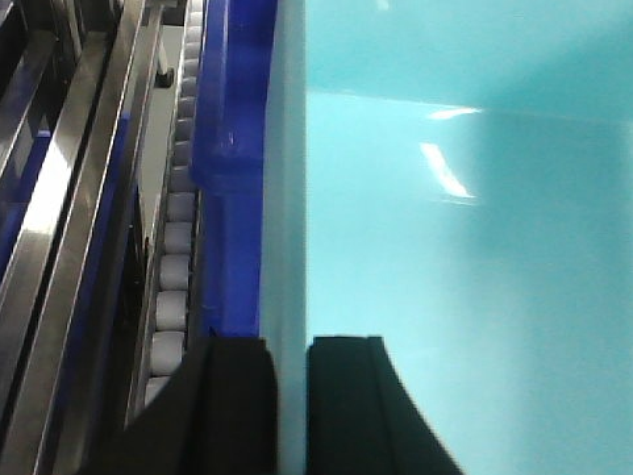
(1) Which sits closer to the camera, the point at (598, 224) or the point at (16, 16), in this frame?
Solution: point at (598, 224)
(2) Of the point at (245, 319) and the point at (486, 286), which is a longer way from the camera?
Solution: point at (245, 319)
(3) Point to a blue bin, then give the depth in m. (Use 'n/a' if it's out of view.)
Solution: (503, 301), 0.224 metres
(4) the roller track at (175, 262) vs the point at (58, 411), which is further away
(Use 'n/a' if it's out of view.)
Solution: roller track at (175, 262)
